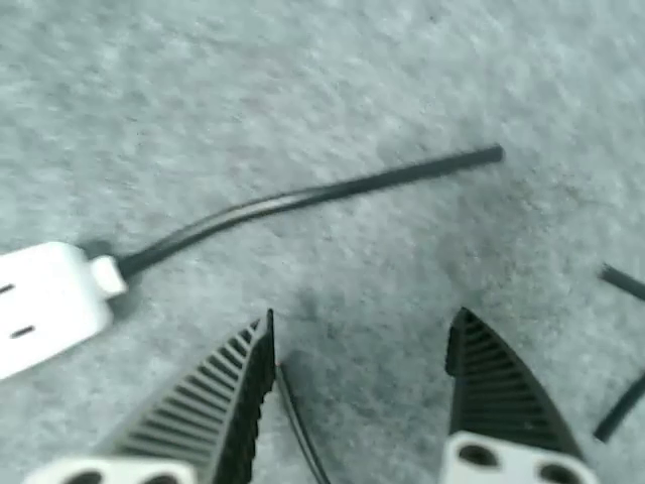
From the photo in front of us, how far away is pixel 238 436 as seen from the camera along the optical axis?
0.298 feet

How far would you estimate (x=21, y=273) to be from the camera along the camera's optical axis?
128 mm

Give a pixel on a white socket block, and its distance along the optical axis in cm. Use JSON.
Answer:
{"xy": [39, 304], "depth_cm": 12.8}

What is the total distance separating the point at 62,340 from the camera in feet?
0.43

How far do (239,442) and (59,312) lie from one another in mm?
71

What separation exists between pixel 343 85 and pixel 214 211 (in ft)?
0.20

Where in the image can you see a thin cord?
[298, 425]

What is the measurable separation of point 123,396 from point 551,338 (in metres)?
0.15

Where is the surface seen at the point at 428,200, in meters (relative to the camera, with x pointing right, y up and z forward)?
(0.040, 0.013, 0.156)

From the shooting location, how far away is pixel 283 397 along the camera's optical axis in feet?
0.49

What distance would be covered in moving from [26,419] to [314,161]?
127 millimetres

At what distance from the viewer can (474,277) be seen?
161 mm

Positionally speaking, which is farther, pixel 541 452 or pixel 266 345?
pixel 266 345

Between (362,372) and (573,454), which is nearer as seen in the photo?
(573,454)

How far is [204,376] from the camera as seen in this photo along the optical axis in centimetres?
9.5

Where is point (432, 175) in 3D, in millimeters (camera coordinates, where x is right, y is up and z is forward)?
(41, 21, 154)

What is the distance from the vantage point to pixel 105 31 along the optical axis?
147 millimetres

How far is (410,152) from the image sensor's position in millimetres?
159

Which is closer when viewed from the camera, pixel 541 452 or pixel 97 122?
pixel 541 452
